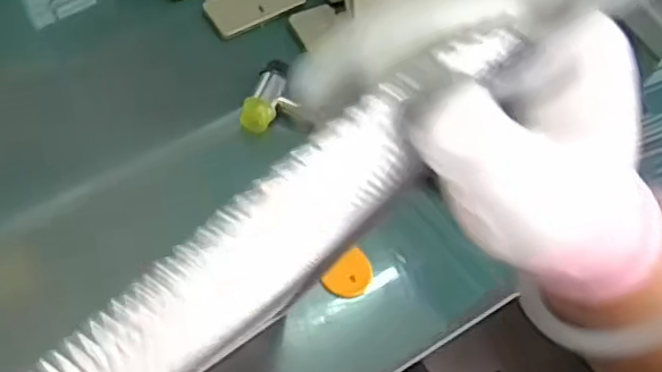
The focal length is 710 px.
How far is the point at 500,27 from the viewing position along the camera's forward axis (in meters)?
0.197

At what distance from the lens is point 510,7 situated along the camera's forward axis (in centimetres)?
19.5

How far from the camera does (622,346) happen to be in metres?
0.303

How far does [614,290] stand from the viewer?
27.1 centimetres

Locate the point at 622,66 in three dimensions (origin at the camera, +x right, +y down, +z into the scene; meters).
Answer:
(0.084, -0.036, 0.225)

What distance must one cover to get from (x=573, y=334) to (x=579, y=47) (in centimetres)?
14.9

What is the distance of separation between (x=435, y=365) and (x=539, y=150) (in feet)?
3.651

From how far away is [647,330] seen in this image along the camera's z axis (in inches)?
11.57

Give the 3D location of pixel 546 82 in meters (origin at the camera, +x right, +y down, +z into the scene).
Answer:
(0.059, -0.030, 0.212)

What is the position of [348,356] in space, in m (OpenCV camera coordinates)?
(0.011, 0.132, 0.559)

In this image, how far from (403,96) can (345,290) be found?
0.351 m

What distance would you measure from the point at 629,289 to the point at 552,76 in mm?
101

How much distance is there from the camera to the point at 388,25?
194 millimetres

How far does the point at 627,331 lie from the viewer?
29.7 cm

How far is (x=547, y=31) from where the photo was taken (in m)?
0.197

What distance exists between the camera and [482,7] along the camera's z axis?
0.633 feet
